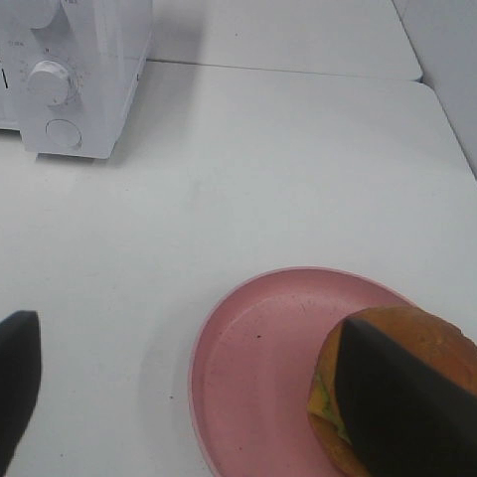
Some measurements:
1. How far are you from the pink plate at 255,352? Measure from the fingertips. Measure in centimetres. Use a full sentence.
From the end effector fingertips to the pink plate at 255,352 it is 28.0 centimetres.
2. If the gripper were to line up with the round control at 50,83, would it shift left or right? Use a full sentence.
The round control at 50,83 is positioned to the gripper's left.
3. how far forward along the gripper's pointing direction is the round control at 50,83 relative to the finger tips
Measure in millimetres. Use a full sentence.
The forward distance from the fingertips along the tool axis to the round control at 50,83 is 369 millimetres.
